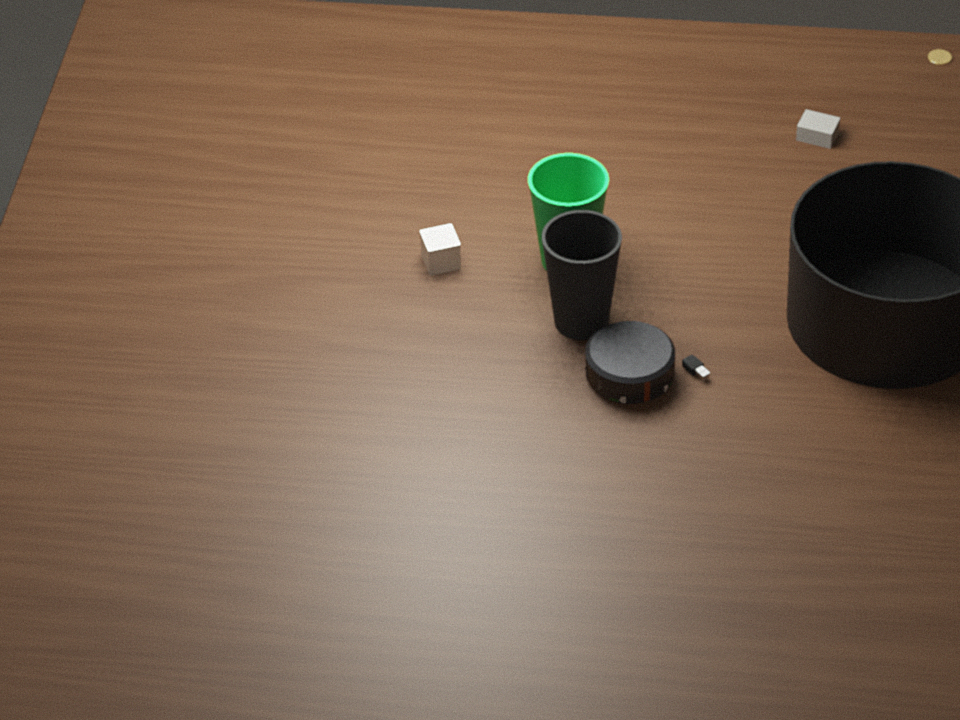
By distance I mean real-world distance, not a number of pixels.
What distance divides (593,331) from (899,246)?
1.073 ft

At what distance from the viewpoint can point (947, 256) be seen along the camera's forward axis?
8.510 ft

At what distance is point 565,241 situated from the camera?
2.530 meters

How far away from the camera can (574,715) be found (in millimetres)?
2219

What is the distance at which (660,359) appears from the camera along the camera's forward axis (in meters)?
2.475

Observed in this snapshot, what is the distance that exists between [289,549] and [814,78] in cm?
84.9

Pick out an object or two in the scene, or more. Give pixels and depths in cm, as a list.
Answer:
- plug (695,367): 250.2 cm
- cup (581,270): 247.0 cm

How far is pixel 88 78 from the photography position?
2860 millimetres

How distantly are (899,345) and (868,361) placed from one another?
3.7 centimetres

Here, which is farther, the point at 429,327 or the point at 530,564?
the point at 429,327

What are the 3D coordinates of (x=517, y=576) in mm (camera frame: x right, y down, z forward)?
(33, 191, 2332)

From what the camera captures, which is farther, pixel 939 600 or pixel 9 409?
pixel 9 409

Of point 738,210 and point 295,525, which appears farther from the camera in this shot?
point 738,210

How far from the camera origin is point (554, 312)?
2.541 m

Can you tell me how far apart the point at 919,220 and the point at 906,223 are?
0.046 ft

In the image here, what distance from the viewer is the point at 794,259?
2.477 metres

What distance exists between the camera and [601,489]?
2.405 meters

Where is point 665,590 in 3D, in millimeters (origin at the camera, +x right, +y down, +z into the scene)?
(163, 202, 2316)
